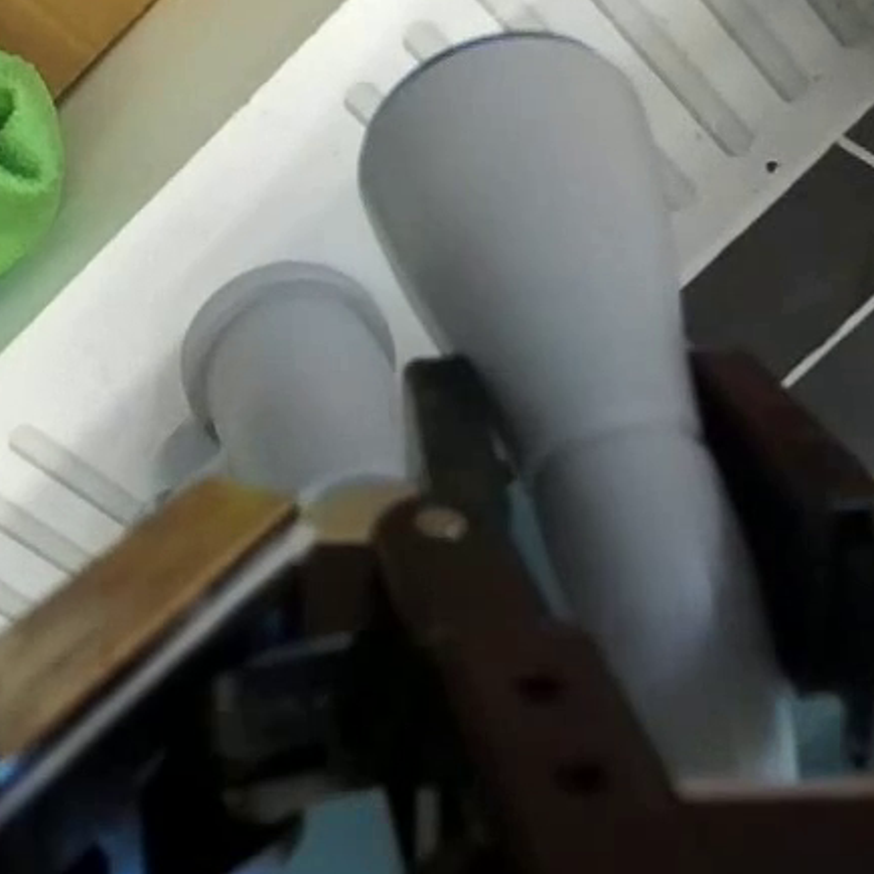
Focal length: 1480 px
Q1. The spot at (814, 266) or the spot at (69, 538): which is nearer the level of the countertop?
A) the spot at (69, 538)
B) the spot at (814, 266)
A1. A)

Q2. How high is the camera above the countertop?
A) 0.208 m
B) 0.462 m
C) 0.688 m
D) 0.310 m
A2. D)

